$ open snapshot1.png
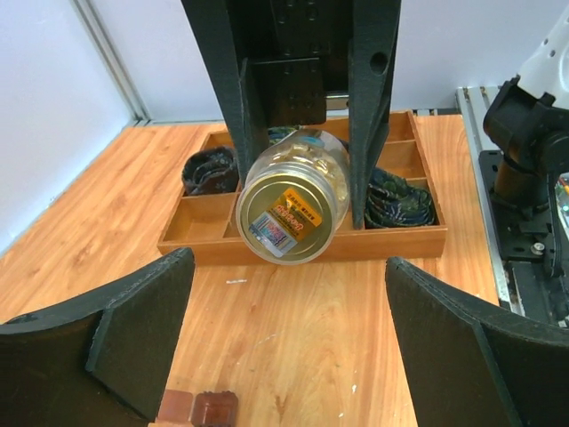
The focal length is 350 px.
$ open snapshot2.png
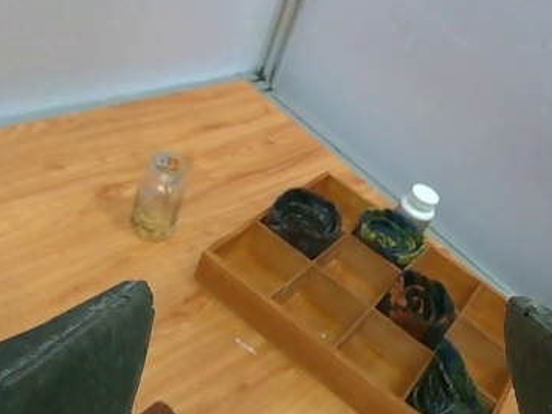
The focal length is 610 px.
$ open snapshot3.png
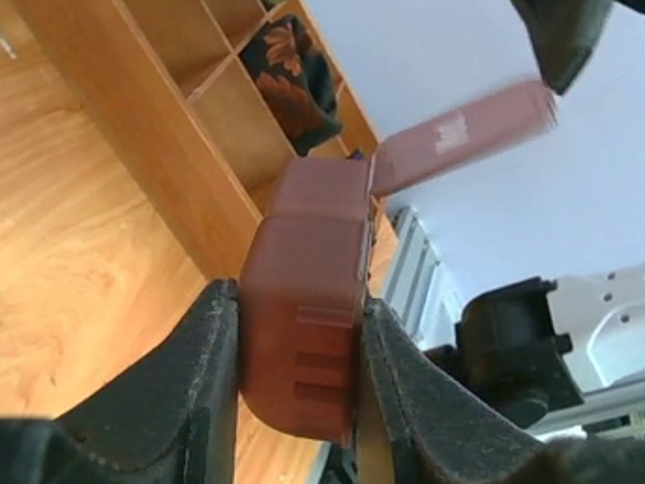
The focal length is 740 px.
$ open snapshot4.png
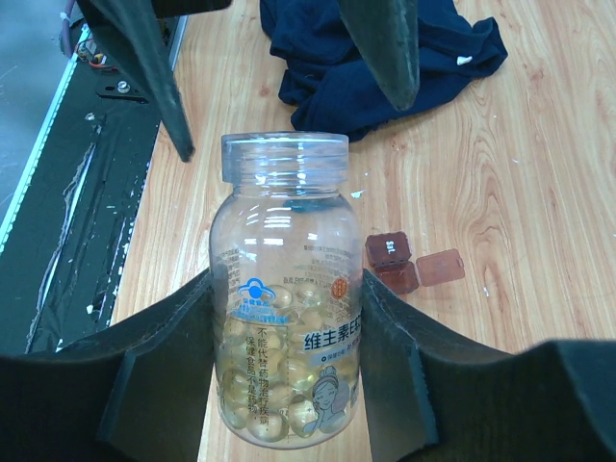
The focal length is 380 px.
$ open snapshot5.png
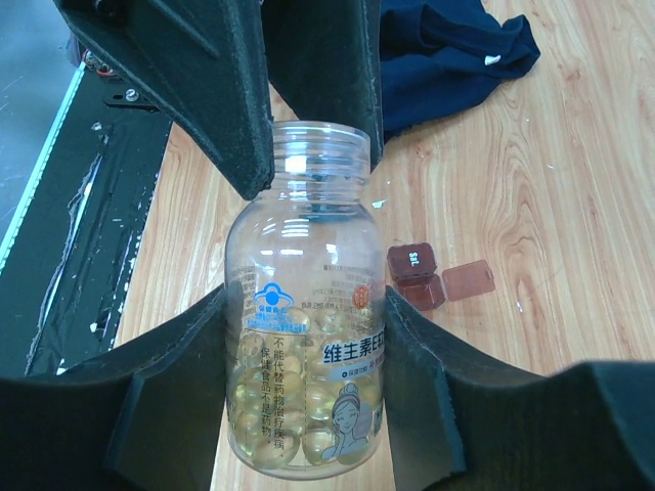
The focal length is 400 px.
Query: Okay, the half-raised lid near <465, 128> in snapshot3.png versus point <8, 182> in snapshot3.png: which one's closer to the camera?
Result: The half-raised lid near <465, 128> in snapshot3.png.
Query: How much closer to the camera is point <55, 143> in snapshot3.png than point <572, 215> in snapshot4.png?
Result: 58 mm.
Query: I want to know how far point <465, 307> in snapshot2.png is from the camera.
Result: 745 mm.
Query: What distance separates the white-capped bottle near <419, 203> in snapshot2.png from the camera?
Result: 792 mm.
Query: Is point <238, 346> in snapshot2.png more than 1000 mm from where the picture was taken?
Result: No.
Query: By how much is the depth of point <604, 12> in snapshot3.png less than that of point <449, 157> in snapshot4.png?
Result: 275 mm.
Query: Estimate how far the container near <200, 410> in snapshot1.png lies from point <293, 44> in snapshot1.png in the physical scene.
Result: 307 mm.
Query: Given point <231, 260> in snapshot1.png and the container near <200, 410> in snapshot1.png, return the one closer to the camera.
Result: The container near <200, 410> in snapshot1.png.
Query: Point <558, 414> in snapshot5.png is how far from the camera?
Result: 39 mm.
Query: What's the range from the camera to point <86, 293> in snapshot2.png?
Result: 621 mm.
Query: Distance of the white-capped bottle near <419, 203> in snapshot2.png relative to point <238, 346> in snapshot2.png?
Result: 318 mm.
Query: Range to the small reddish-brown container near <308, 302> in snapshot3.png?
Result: 125 mm.
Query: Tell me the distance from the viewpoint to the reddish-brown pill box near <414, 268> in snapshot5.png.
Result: 342 mm.
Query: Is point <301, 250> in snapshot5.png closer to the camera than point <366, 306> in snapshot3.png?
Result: Yes.
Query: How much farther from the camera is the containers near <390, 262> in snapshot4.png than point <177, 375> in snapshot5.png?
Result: 258 mm.
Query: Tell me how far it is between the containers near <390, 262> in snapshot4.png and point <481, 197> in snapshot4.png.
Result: 142 mm.
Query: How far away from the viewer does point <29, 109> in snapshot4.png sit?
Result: 422 mm.
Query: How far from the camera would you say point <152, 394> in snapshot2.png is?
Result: 560 mm.
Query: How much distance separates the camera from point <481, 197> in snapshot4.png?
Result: 403 mm.
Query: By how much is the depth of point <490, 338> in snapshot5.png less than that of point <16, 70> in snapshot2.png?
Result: 437 mm.
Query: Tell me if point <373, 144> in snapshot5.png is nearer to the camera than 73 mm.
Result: No.
